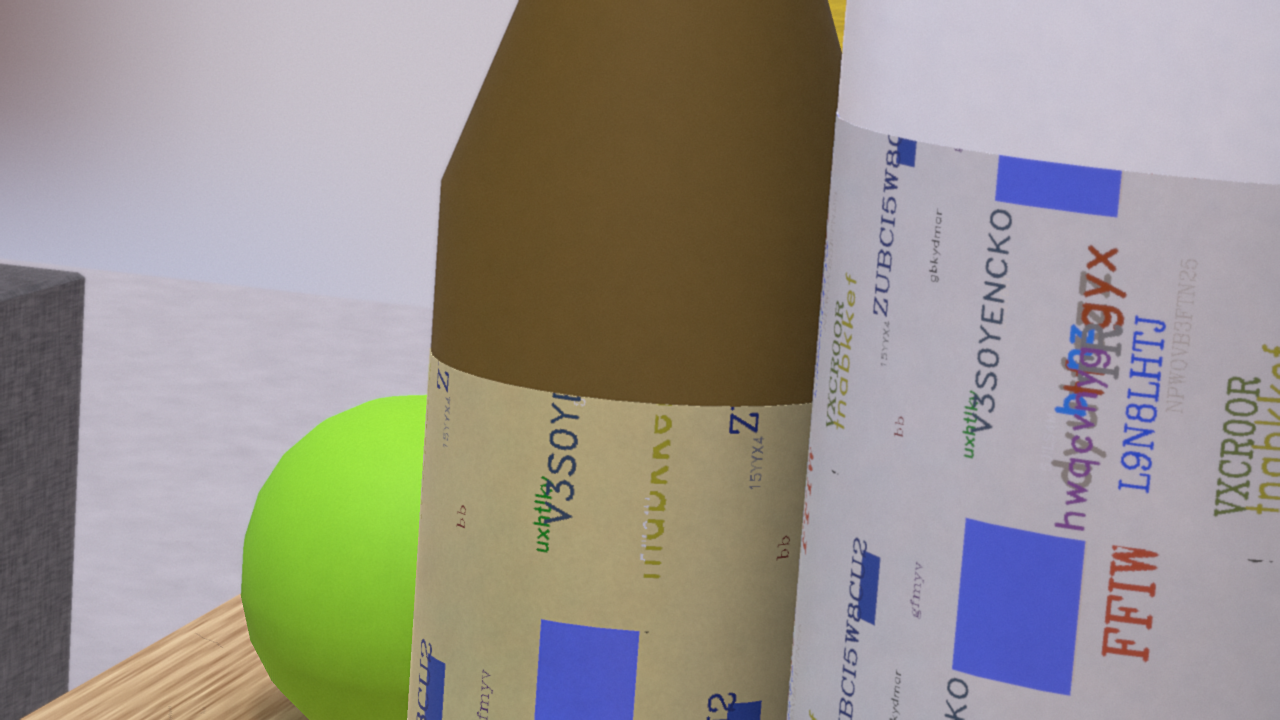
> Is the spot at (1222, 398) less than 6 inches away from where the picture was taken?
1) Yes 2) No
2)
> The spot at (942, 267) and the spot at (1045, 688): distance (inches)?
2 inches.
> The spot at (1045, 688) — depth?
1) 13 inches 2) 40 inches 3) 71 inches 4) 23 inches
1)
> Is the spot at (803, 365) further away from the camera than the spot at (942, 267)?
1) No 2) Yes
2)
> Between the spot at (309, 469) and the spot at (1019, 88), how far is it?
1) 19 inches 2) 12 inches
2)
